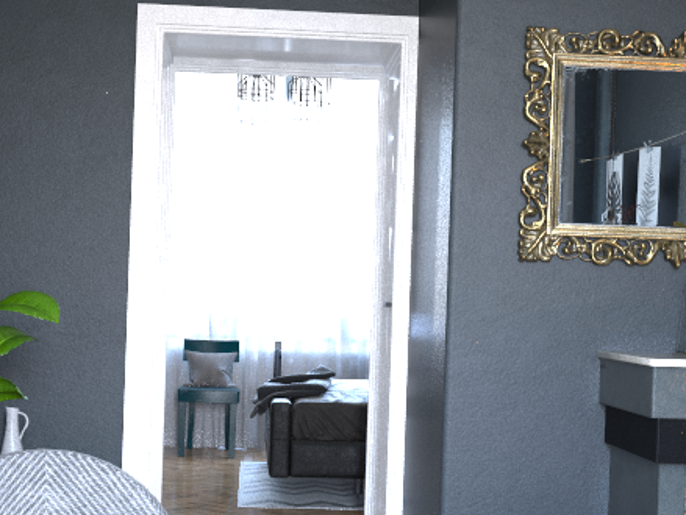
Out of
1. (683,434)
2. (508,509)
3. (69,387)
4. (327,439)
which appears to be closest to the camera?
(683,434)

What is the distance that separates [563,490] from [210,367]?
217 inches

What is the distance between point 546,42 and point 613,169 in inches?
18.5

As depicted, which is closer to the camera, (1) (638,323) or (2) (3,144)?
(1) (638,323)

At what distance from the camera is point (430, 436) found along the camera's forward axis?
4833 mm

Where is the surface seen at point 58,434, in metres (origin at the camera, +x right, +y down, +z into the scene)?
(-1.15, 0.72, 5.57)

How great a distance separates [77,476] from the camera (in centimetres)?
253

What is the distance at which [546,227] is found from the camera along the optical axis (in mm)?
4544

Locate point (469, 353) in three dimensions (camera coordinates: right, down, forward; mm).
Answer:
(416, 316, 4540)

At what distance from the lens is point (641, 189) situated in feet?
15.0

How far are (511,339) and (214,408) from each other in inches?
228

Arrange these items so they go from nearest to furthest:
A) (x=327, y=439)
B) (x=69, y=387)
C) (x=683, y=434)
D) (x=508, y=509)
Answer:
1. (x=683, y=434)
2. (x=508, y=509)
3. (x=69, y=387)
4. (x=327, y=439)

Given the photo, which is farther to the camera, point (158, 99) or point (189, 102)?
point (189, 102)

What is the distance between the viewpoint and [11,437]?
528 cm

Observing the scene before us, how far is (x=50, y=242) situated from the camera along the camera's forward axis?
5.59m

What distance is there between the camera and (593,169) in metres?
4.57

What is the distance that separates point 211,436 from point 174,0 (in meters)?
5.07

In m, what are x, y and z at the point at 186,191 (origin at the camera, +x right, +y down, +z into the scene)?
(-1.14, -0.48, 10.13)

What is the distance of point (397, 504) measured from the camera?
561 centimetres

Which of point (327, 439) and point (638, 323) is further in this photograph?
point (327, 439)

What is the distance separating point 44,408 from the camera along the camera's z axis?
557 cm

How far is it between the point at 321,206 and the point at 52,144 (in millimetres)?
4706

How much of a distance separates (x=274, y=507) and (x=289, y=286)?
3.10 metres
